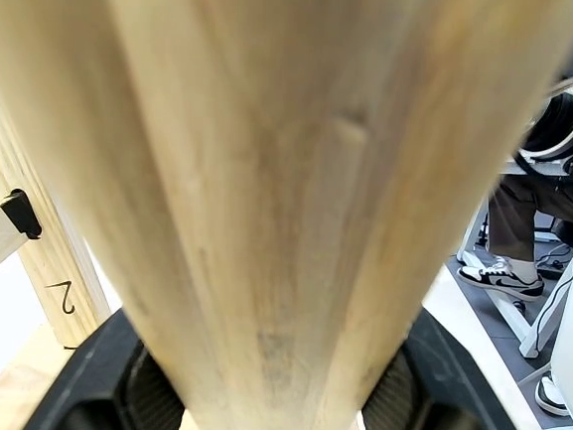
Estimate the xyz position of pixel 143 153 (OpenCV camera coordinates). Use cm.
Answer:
(-1.6, -0.7, 3.4)

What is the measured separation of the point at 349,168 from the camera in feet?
0.116

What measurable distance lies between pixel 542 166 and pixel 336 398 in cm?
34.6

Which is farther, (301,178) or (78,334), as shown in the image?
(78,334)

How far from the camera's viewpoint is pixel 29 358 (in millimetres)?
240

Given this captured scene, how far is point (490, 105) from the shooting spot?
3.4 centimetres

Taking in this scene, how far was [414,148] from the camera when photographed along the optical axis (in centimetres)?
3.5

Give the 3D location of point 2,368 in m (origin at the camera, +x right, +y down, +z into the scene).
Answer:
(-0.232, 0.126, 0.232)

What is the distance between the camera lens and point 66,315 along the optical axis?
202mm

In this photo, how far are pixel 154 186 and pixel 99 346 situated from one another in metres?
0.043

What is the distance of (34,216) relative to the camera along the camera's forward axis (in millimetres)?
192

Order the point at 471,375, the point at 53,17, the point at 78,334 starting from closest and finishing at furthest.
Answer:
the point at 53,17 → the point at 471,375 → the point at 78,334

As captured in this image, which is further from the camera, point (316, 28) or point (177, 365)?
point (177, 365)

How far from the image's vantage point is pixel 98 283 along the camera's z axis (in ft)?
0.698

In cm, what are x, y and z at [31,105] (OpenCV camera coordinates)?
(-2.7, -1.2, 3.3)

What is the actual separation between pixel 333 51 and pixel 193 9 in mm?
13

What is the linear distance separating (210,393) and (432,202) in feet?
0.187

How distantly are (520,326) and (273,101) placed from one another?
4.610 feet

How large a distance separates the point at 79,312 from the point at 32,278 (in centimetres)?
3.9

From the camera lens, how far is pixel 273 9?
28 millimetres

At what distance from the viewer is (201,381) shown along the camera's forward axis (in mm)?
59

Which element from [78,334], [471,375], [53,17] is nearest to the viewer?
[53,17]

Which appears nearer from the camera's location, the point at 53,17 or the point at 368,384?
the point at 53,17
